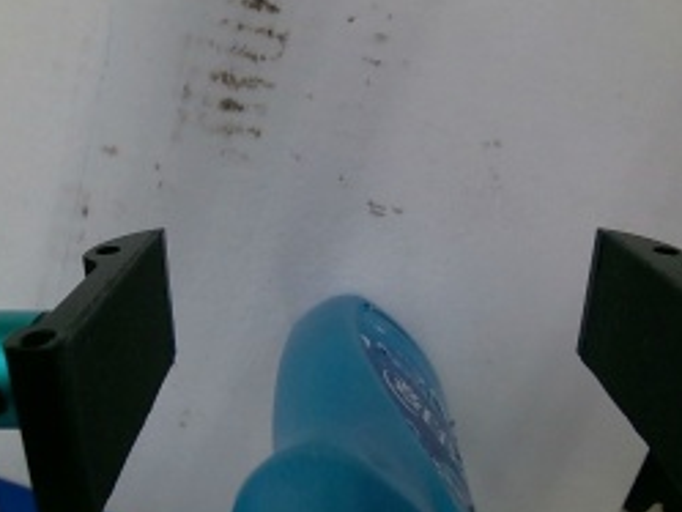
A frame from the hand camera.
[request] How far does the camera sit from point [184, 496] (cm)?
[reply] 30.6 cm
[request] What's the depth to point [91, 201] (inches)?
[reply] 10.9 in
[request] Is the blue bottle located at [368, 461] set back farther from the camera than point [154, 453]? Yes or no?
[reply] no
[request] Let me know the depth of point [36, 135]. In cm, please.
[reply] 27.3 cm
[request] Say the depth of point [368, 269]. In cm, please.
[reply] 28.0 cm
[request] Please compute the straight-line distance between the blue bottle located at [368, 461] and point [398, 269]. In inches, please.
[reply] 5.6 in
